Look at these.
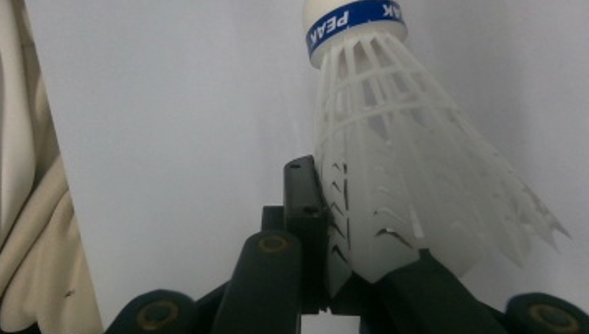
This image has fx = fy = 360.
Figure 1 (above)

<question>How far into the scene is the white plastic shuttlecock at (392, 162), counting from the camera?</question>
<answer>Roughly 0.066m.</answer>
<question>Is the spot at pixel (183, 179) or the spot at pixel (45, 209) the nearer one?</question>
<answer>The spot at pixel (183, 179).</answer>
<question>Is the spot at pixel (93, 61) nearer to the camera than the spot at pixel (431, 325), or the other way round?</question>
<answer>The spot at pixel (431, 325).</answer>
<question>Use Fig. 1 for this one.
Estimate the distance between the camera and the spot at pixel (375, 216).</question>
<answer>Roughly 0.069m.</answer>
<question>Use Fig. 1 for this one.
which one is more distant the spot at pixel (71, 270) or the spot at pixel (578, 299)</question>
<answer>The spot at pixel (71, 270).</answer>
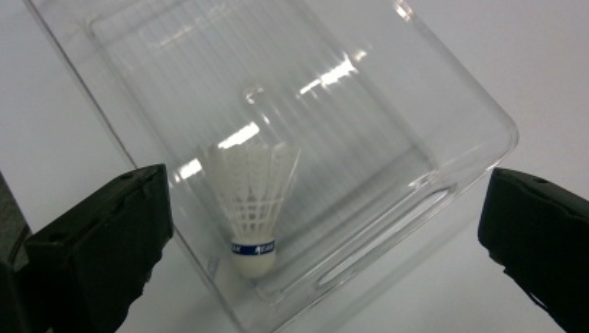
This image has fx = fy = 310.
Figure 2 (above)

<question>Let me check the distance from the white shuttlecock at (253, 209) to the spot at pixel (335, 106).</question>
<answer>Roughly 0.096m.</answer>
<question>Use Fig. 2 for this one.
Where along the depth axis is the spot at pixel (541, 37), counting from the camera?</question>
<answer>Roughly 0.246m.</answer>
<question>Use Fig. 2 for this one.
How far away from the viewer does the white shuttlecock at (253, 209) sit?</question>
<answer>Roughly 0.199m.</answer>
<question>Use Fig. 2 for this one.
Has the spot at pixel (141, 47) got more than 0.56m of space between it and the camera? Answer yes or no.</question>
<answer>No.</answer>
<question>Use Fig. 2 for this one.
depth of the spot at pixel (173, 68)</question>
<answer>Roughly 0.231m.</answer>
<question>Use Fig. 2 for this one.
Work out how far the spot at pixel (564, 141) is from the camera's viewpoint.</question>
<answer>Roughly 0.227m.</answer>
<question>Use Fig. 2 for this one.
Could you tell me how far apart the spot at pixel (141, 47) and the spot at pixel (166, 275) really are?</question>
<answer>Roughly 0.165m.</answer>
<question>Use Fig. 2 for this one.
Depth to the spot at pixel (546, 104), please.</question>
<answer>Roughly 0.233m.</answer>
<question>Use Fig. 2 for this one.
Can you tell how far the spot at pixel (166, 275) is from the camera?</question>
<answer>Roughly 0.201m.</answer>
